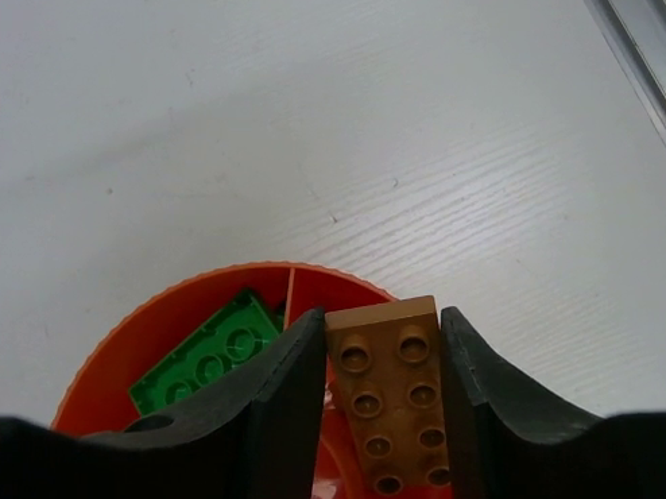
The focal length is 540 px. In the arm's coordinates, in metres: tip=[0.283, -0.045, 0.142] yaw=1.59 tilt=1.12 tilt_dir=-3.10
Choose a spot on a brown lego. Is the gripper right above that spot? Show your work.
Brown lego: at (383, 347)
Where the gripper would land: (384, 319)
Gap right in the picture ≈ 0.000 m
Gap up in the picture ≈ -0.008 m
Picture right, in the arm's axes = (cos(yaw), sin(yaw)) = (cos(1.59), sin(1.59)) = (-0.019, 1.000)
Picture up, in the arm's axes = (-sin(yaw), cos(yaw)) = (-1.000, -0.019)
Move = gap right × picture right + gap up × picture up = 0.000 × (-0.019, 1.000) + (-0.008) × (-1.000, -0.019) = (0.008, 0.000) m
Goal = tip + move = (0.283, -0.045) + (0.008, 0.000) = (0.291, -0.045) m
Length of the move = √(0.008² + 0.000²) = 0.008 m
Lined up (within 0.02 m)? 0.008 < 0.02, so yes
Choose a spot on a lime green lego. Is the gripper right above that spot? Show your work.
Lime green lego: at (243, 327)
Where the gripper would land: (384, 319)
Gap right in the picture ≈ -0.059 m
Gap up in the picture ≈ 0.004 m
Picture right, in the arm's axes = (cos(yaw), sin(yaw)) = (cos(1.59), sin(1.59)) = (-0.019, 1.000)
Picture up, in the arm's axes = (-sin(yaw), cos(yaw)) = (-1.000, -0.019)
Move = gap right × picture right + gap up × picture up = -0.059 × (-0.019, 1.000) + 0.004 × (-1.000, -0.019) = (-0.003, -0.059) m
Goal = tip + move = (0.283, -0.045) + (-0.003, -0.059) = (0.280, -0.104) m
Length of the move = √((-0.003)² + (-0.059)²) = 0.059 m
Lined up (within 0.02 m)? 0.059 ≥ 0.02, so no
